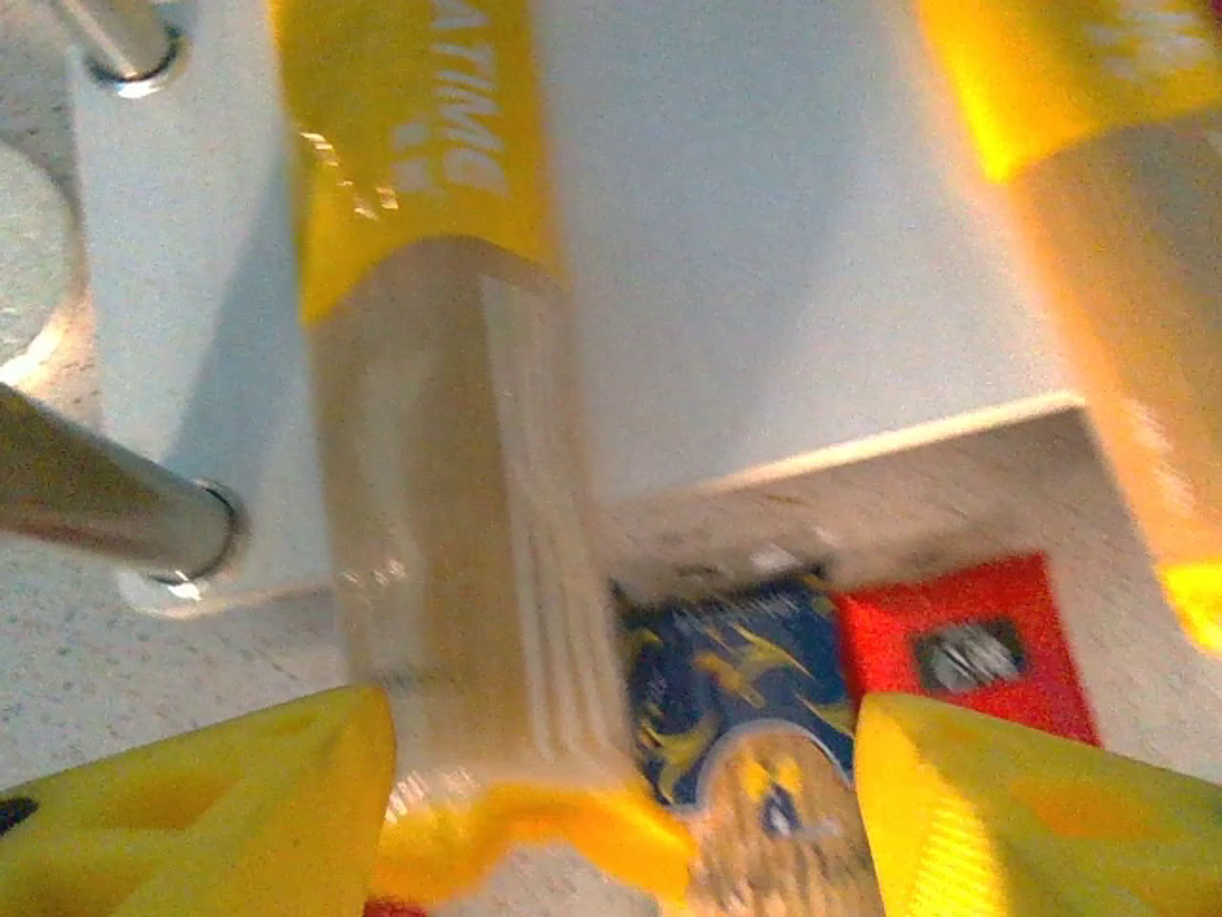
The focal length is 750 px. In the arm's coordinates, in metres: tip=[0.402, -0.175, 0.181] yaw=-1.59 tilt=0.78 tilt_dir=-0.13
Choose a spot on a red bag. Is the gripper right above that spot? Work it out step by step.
Red bag: at (969, 639)
Spot straight below the gripper: (585, 713)
Gap right in the image ~ 0.130 m
Gap up in the image ~ 0.021 m
Image right, in the arm's axes = (cos(yaw), sin(yaw)) = (cos(-1.59), sin(-1.59)) = (-0.019, -1.000)
Image up, in the arm's axes = (-sin(yaw), cos(yaw)) = (1.000, -0.019)
Move = gap right * image right + gap up * image up = 0.130 * (-0.019, -1.000) + 0.021 * (1.000, -0.019) = (0.019, -0.130) m
New position = tip + move = (0.402, -0.175) + (0.019, -0.130) = (0.421, -0.305) m
Distance to move = sqrt(0.019**2 + (-0.130)**2) = 0.131 m
Lined up (within 0.02 m)? 0.131 >= 0.02, so no
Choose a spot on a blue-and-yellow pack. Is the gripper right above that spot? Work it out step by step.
Blue-and-yellow pack: at (736, 679)
Spot straight below the gripper: (585, 713)
Gap right in the image ~ 0.051 m
Gap up in the image ~ 0.008 m
Image right, in the arm's axes = (cos(yaw), sin(yaw)) = (cos(-1.59), sin(-1.59)) = (-0.019, -1.000)
Image up, in the arm's axes = (-sin(yaw), cos(yaw)) = (1.000, -0.019)
Move = gap right * image right + gap up * image up = 0.051 * (-0.019, -1.000) + 0.008 * (1.000, -0.019) = (0.007, -0.051) m
New position = tip + move = (0.402, -0.175) + (0.007, -0.051) = (0.409, -0.226) m
Distance to move = sqrt(0.007**2 + (-0.051)**2) = 0.051 m
Lined up (within 0.02 m)? 0.051 >= 0.02, so no
